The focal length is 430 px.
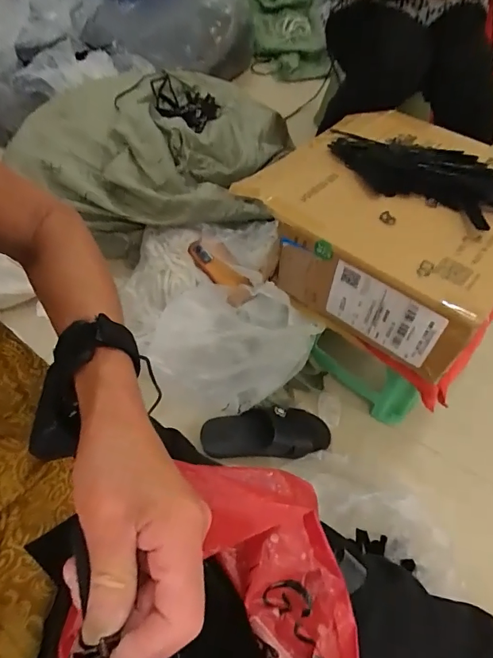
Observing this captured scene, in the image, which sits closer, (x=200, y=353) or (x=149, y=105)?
(x=200, y=353)

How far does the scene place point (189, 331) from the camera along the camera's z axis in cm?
69.8

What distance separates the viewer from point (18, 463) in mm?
313

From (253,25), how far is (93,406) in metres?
1.859

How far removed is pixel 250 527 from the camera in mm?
315

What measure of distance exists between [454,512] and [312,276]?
472 mm

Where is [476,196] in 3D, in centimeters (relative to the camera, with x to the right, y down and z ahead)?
(31.9, -18.3, 59.2)

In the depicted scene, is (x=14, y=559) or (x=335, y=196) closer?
(x=14, y=559)

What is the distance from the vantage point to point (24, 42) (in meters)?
1.402

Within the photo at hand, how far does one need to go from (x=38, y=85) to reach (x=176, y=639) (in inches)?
55.79

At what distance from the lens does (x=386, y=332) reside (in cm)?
57.8

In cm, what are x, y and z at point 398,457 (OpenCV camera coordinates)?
(27.8, 23.5, 78.3)

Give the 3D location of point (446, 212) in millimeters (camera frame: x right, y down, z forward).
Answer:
(272, -158, 581)

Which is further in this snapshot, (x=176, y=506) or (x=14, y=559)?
(x=14, y=559)

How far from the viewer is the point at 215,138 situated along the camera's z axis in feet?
3.402

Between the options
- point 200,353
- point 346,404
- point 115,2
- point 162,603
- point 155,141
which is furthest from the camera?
point 115,2

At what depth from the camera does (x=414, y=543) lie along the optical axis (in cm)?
62.3

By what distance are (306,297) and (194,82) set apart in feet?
2.602

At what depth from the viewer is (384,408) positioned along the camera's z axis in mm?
810

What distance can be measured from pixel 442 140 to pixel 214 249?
0.453 meters

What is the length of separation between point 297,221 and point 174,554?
0.465 metres

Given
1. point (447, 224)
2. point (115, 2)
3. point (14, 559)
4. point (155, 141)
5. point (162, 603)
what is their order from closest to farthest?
point (162, 603) → point (14, 559) → point (447, 224) → point (155, 141) → point (115, 2)

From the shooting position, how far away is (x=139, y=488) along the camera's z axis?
193 millimetres
